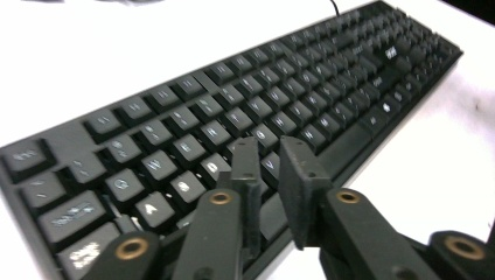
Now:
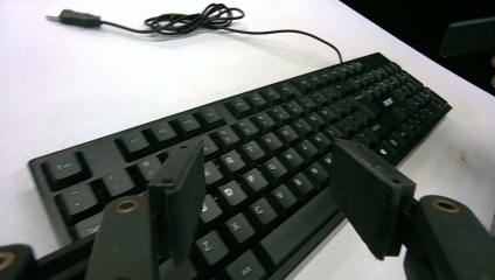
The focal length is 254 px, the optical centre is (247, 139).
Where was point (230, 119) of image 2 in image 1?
[212, 88]
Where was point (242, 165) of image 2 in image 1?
[226, 135]
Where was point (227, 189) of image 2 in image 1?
[210, 164]
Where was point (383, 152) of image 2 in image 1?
[385, 108]
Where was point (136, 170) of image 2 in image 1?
[107, 153]
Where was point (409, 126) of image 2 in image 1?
[415, 77]
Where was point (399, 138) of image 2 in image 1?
[405, 91]
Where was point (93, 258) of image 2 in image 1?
on the gripper
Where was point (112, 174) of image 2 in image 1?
[80, 160]
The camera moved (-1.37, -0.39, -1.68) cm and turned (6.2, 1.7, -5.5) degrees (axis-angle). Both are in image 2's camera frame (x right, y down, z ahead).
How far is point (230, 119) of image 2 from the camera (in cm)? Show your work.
Same point in image 1: (212, 88)
Lens distortion: small
With the camera's turn undone = (212, 88) rotated by (-6.2, -1.7, 5.5) degrees = (209, 112)
Shift in x = 209 - 230 = -21 px
Pixels from centre = 209 - 247 = -38 px
Depth = (focal length * move right - pixels from centre * move ahead) / shift = (254 * (-1.37) - (-38) * (-1.68)) / (-21) = (-347.98 - 63.84) / (-21) = -411.82 / (-21) = 19.6 cm
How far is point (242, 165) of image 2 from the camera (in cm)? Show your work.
Same point in image 1: (226, 135)
Lens distortion: small
With the camera's turn undone = (226, 135) rotated by (-6.2, -1.7, 5.5) degrees = (217, 160)
Shift in x = 217 - 242 = -25 px
Pixels from centre = 217 - 247 = -30 px
Depth = (focal length * move right - pixels from centre * move ahead) / shift = (254 * (-1.37) - (-30) * (-1.68)) / (-25) = (-347.98 - 50.4) / (-25) = -398.38 / (-25) = 15.9 cm
